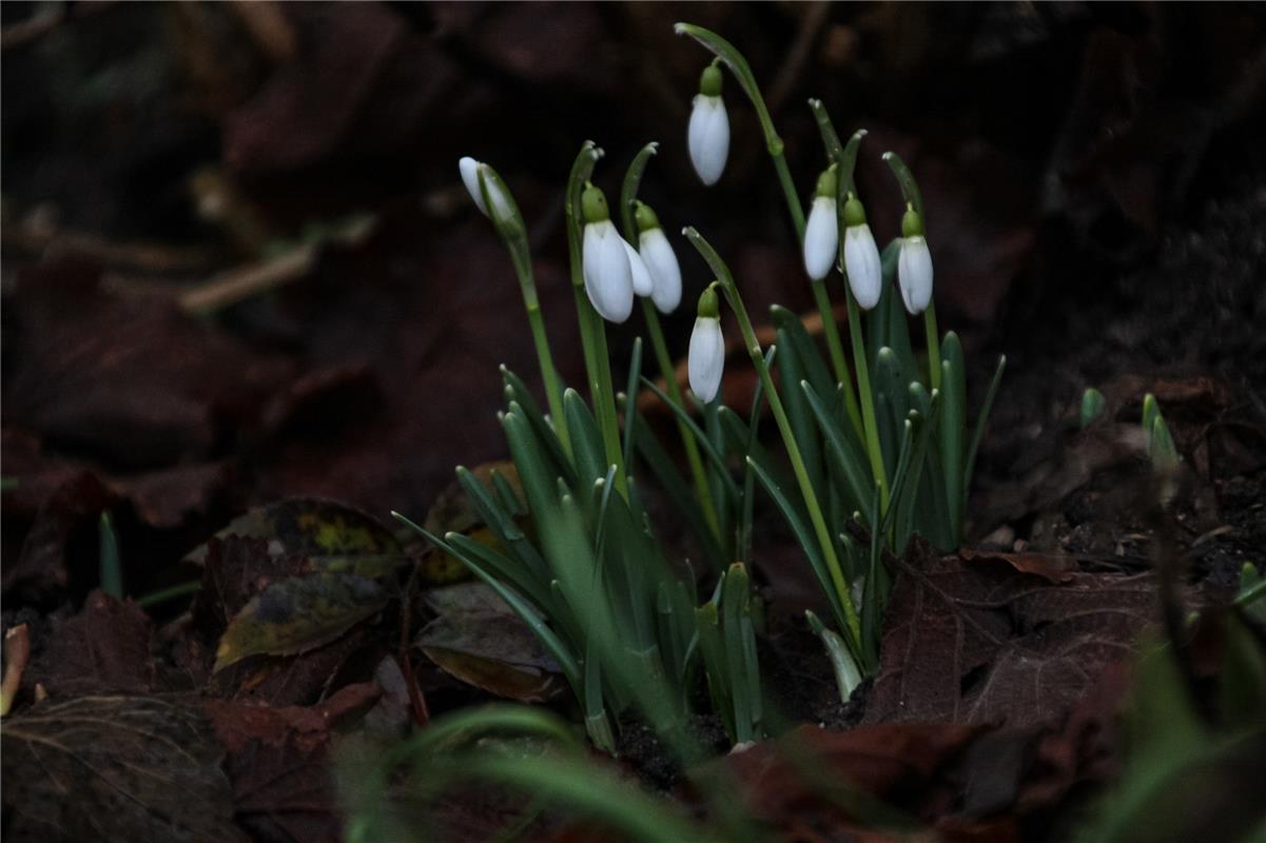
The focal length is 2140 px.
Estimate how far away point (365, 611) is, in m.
0.491
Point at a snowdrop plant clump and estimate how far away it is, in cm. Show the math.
Location: (816, 404)
Edge pixels: (612, 743), (825, 115)
Apparent size = sqrt((825 - 612)^2 + (743 - 115)^2) = 663 px
True size ≈ 14.5 cm
Distance from the camera = focal length * true size / apparent size = 2140 * 14.5 / 663 = 46.8 cm
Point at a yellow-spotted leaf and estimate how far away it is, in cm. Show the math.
Location: (299, 615)
Edge pixels: (215, 651), (382, 585)
Apparent size = sqrt((382 - 215)^2 + (651 - 585)^2) = 180 px
True size ≈ 4.0 cm
Distance from the camera = focal length * true size / apparent size = 2140 * 4.0 / 180 = 47.6 cm
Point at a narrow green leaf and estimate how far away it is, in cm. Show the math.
Location: (513, 604)
Edge pixels: (391, 513), (581, 685)
Apparent size = sqrt((581 - 391)^2 + (685 - 513)^2) = 256 px
True size ≈ 5.6 cm
Distance from the camera = focal length * true size / apparent size = 2140 * 5.6 / 256 = 46.8 cm
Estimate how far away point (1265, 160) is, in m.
0.574
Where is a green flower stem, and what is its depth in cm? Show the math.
Location: (782, 429)
Edge pixels: (692, 228), (858, 649)
Apparent size = sqrt((858 - 692)^2 + (649 - 228)^2) = 453 px
True size ≈ 9.6 cm
Distance from the camera = focal length * true size / apparent size = 2140 * 9.6 / 453 = 45.4 cm
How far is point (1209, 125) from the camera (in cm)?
58.2
